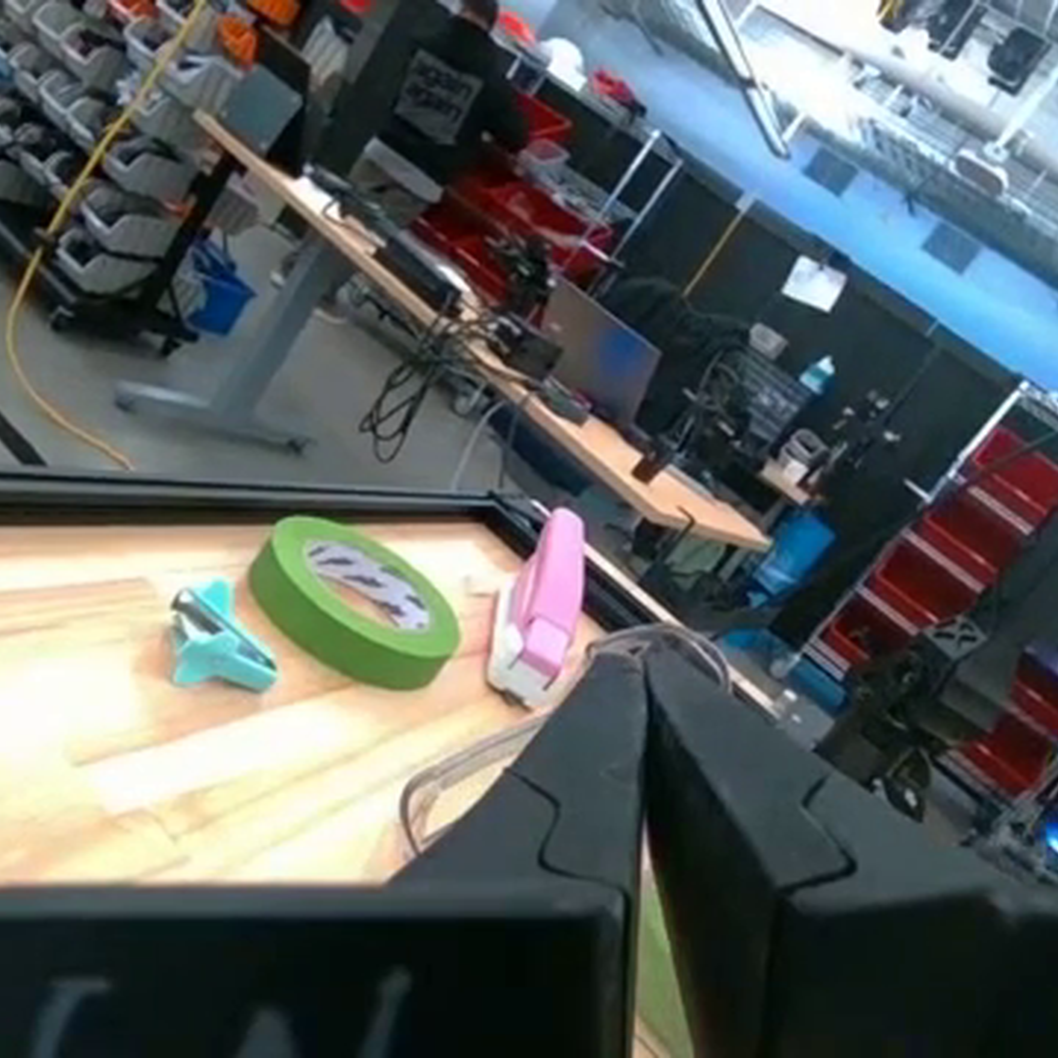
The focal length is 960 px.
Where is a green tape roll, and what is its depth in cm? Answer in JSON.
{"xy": [371, 659], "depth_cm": 48.7}
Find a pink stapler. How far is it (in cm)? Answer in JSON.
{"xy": [536, 612], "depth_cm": 59.0}
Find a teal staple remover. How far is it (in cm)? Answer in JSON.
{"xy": [221, 650], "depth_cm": 40.8}
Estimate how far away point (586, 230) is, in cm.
521.0
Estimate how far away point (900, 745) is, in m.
0.729
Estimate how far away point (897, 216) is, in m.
4.860
